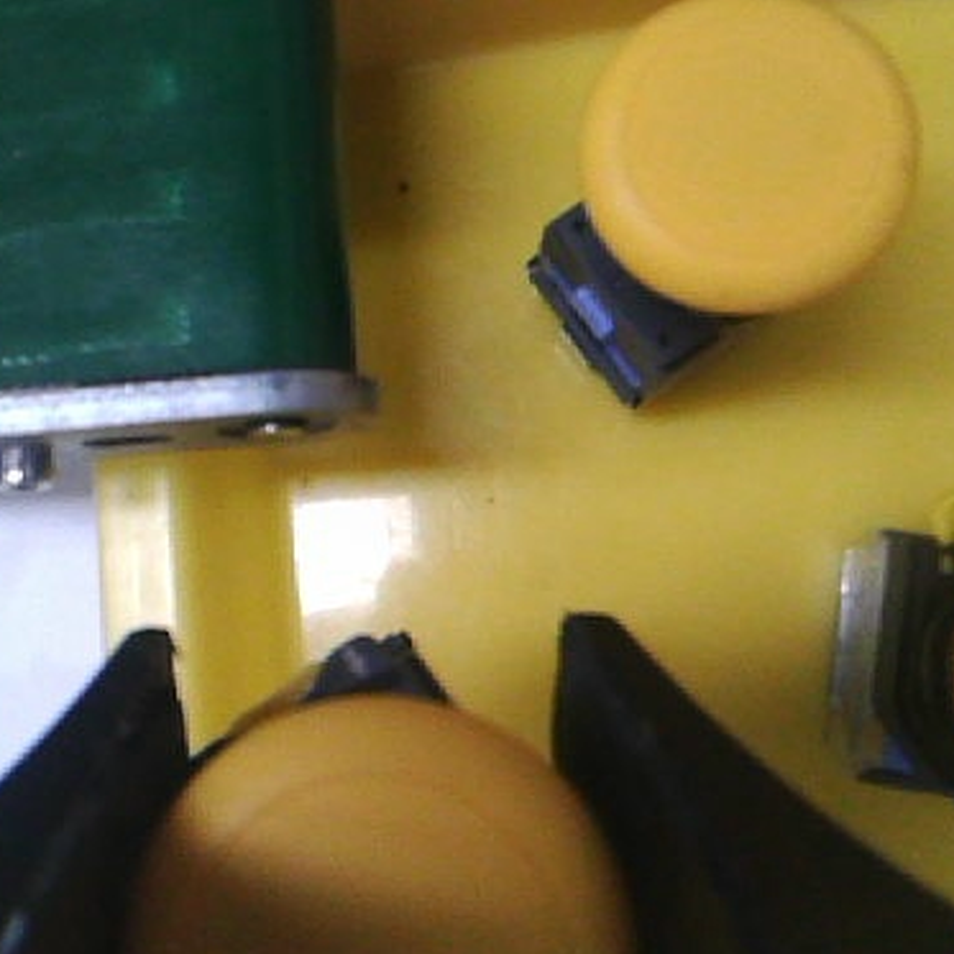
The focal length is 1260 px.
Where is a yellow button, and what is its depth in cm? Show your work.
Location: (748, 139)
Edge pixels: (601, 79), (894, 225)
Size in the image = √((894 − 601)² + (225 − 79)²) = 327 px
Actual size ≈ 3.7 cm
Distance = focal length × actual size / size in the image = 1260 × 3.7 / 327 = 14.3 cm
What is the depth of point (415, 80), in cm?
23.0
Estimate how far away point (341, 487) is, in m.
0.217
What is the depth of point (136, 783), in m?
0.094
